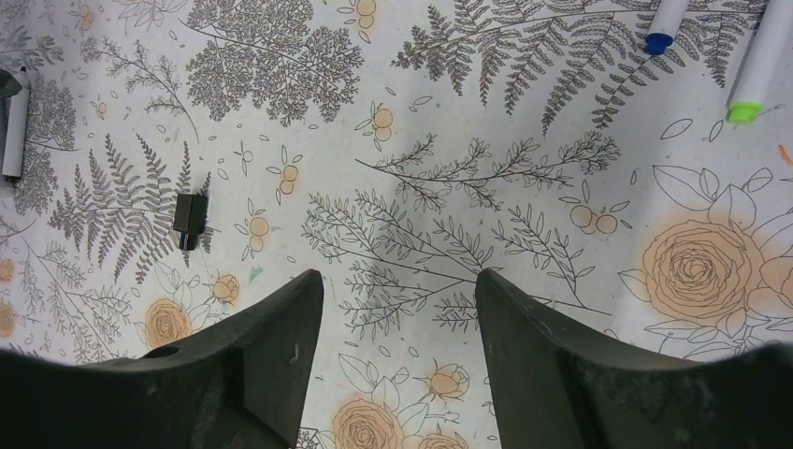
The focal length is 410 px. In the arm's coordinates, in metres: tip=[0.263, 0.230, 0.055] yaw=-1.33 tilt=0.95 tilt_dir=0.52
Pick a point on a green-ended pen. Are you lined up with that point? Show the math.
Green-ended pen: at (771, 51)
Going straight down, the gripper lands at: (435, 268)
Gap right in the picture: about 0.129 m
Gap up in the picture: about 0.082 m
Picture right, in the arm's axes = (cos(yaw), sin(yaw)) = (cos(-1.33), sin(-1.33)) = (0.238, -0.971)
Picture up, in the arm's axes = (-sin(yaw), cos(yaw)) = (0.971, 0.238)
Move = gap right * picture right + gap up * picture up = 0.129 * (0.238, -0.971) + 0.082 * (0.971, 0.238) = (0.110, -0.106) m
Target = tip + move = (0.263, 0.230) + (0.110, -0.106) = (0.373, 0.124) m
Distance to move = sqrt(0.110^2 + (-0.106)^2) = 0.153 m
Lined up (within 0.02 m)? 0.153 >= 0.02, so no
